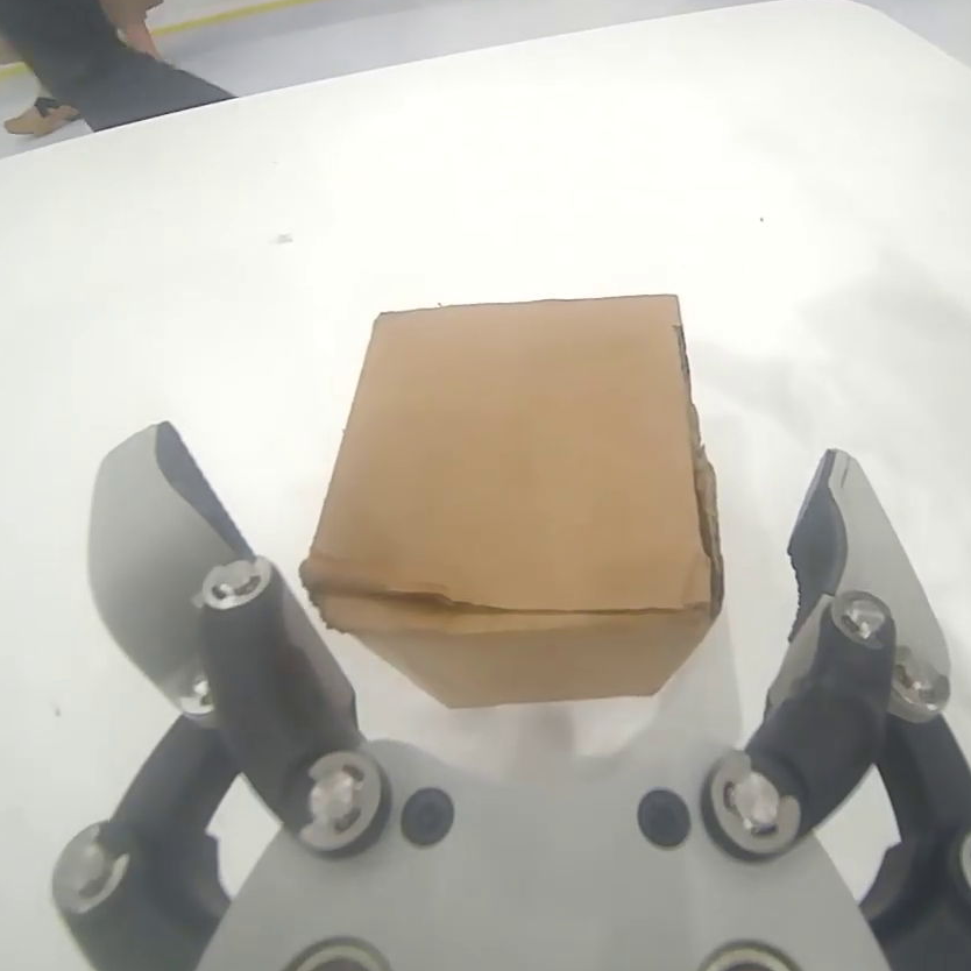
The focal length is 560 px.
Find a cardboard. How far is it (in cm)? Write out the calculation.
Pixel: (519, 527)
Opposite edges: (321, 515), (714, 490)
Size in the image = √((714 - 321)² + (515 - 490)²) = 394 px
Actual size ≈ 7.9 cm
Distance from the camera = focal length × actual size / size in the image = 560 × 7.9 / 394 = 11.2 cm
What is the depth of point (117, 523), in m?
0.080
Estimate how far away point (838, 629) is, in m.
0.081
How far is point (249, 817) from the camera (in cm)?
15.4
